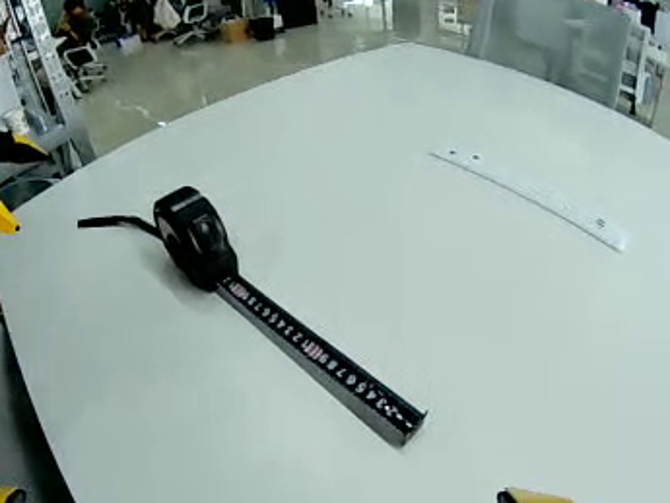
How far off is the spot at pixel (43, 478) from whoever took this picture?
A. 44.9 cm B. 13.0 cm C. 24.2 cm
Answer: C. 24.2 cm
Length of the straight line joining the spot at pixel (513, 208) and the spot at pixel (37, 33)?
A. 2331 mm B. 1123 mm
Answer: B. 1123 mm
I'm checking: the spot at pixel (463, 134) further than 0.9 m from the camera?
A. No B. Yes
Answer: A. No
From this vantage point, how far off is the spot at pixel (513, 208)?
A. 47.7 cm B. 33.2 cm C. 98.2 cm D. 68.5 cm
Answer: A. 47.7 cm
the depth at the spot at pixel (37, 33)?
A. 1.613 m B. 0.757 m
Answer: B. 0.757 m
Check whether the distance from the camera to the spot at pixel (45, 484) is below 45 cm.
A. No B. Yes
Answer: B. Yes
